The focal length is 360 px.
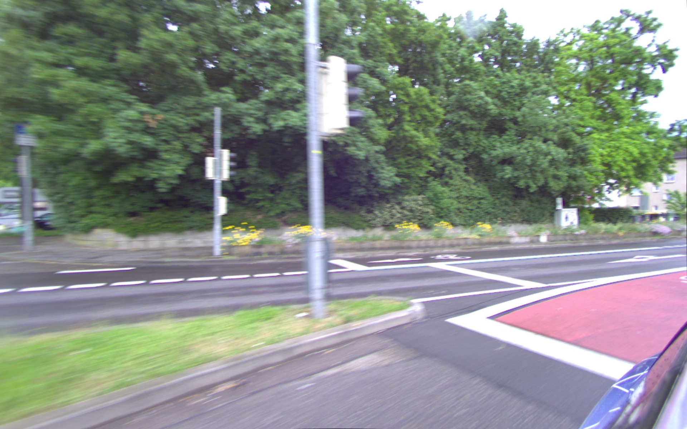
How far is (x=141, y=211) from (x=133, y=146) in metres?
3.90

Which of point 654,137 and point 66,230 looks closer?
point 66,230

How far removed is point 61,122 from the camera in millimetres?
9535

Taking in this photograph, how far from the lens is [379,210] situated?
1723 centimetres

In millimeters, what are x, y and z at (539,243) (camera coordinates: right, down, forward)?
(8612, 1375, 15291)

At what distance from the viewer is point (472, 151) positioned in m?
21.1

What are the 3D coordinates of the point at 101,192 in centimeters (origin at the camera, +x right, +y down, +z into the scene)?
(-782, -55, 1168)

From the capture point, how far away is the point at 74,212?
40.8 ft

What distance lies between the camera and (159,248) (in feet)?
40.5

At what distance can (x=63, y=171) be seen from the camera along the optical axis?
12.4 meters

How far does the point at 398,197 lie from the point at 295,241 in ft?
26.0

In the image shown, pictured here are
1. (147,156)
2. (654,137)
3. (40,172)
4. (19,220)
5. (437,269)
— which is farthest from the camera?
(654,137)

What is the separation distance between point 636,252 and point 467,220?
753cm

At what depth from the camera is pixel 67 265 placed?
898 cm

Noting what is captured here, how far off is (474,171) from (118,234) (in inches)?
743

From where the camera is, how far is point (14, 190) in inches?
874

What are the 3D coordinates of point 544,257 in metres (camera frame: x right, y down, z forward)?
(6.67, 1.48, 11.50)

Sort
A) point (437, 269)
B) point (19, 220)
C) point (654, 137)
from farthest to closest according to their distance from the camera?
point (654, 137) → point (19, 220) → point (437, 269)

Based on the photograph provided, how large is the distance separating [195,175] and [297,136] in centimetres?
436

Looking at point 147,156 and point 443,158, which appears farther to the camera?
point 443,158

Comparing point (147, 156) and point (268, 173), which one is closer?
point (147, 156)

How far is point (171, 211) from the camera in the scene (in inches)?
514

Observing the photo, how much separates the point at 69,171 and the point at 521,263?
1448 centimetres
